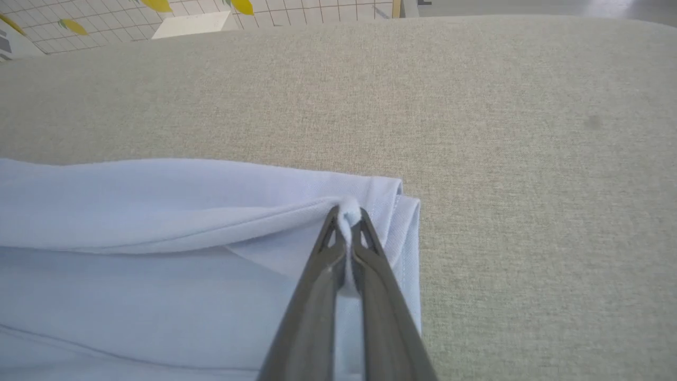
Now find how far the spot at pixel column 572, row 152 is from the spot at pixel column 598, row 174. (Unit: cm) 2.1
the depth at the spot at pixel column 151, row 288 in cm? 14.8
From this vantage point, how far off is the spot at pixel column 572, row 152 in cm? 17.2
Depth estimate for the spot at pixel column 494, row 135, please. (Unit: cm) 18.4
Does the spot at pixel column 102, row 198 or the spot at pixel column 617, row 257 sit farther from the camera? spot at pixel column 102, row 198
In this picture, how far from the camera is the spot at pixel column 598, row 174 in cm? 16.4
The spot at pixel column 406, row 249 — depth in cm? 14.7
